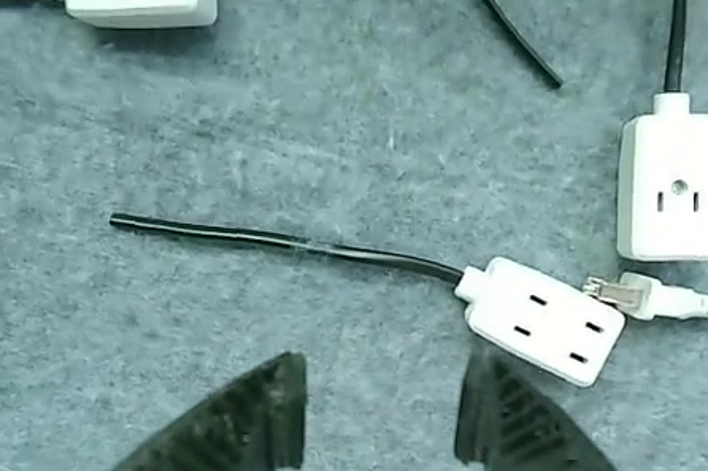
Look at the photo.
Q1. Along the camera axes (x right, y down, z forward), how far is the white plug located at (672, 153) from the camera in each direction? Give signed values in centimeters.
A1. (10.7, -3.1, 24.3)

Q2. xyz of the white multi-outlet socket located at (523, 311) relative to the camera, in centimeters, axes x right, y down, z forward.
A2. (5.8, 2.3, 25.0)

